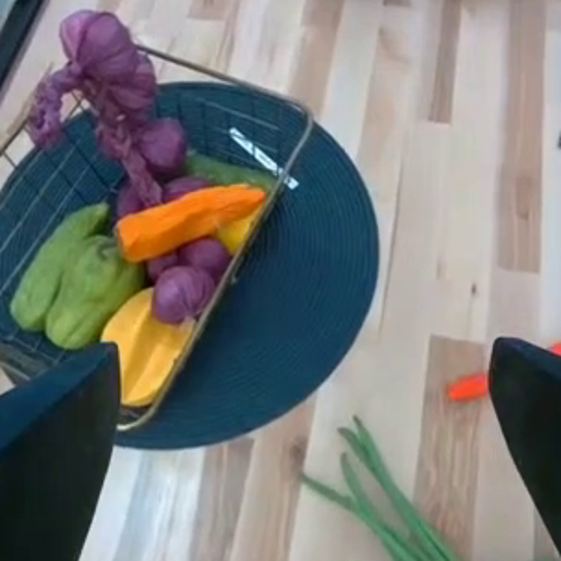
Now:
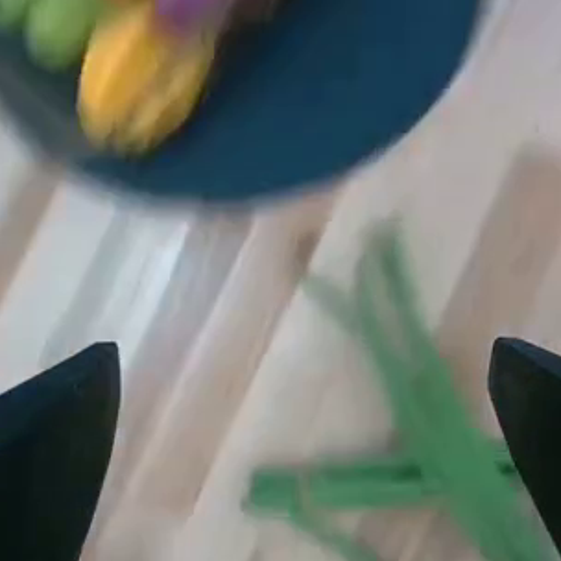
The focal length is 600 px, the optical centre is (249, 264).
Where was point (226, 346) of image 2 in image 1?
[255, 549]
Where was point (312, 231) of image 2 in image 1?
[301, 439]
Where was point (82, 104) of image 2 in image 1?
hidden
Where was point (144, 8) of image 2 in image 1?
[144, 305]
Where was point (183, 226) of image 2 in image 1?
[198, 458]
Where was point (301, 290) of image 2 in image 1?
[304, 486]
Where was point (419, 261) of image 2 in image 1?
[385, 442]
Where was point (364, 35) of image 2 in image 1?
[299, 281]
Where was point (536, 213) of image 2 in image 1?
[457, 385]
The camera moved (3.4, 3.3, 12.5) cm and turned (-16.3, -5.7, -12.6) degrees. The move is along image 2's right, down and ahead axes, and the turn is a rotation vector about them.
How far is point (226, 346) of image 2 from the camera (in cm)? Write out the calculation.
Match in image 1: (255, 549)
Lens distortion: small
Without the rotation = (255, 549) rotated by (16.3, 5.7, 12.6) degrees = (272, 363)
Parallax in x = 272 - 226 = 46 px
Pixels from centre = 272 - 249 = 23 px
Depth = (focal length * move right - pixels from centre * move ahead) / parallax = (600 * 3.4 - 23 * 12.5) / 46 = (2040 - 287.5) / 46 = 1752.5 / 46 = 38.1 cm
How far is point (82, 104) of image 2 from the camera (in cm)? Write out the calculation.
Match in image 1: hidden, so can't triangulate
Depth by eye ≈ 37.0 cm
